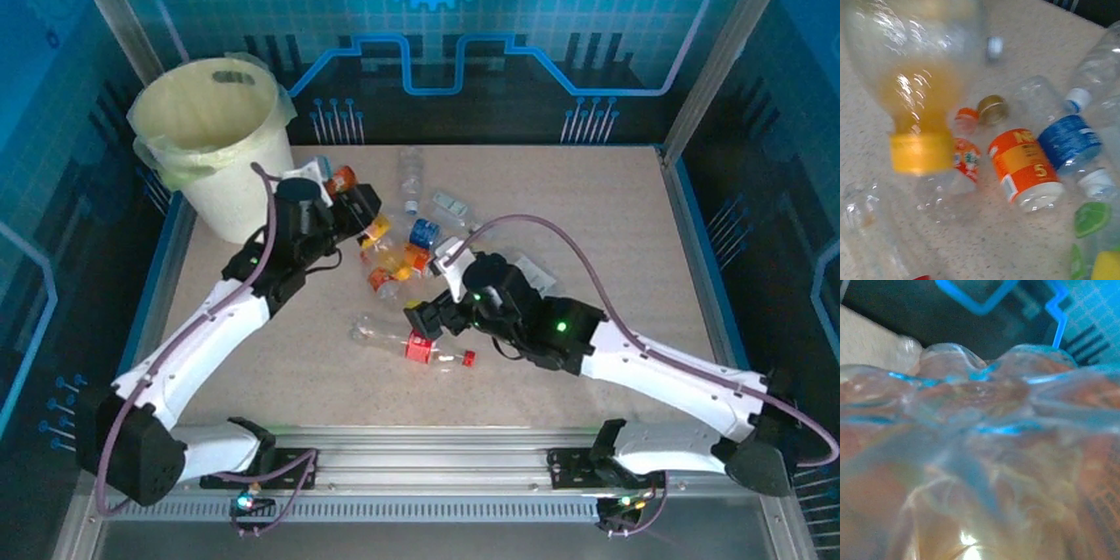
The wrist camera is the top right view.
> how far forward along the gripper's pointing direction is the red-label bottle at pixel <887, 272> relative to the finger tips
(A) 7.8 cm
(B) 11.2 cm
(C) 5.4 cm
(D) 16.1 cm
D
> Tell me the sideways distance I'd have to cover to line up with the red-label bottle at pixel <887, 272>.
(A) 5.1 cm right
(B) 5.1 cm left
B
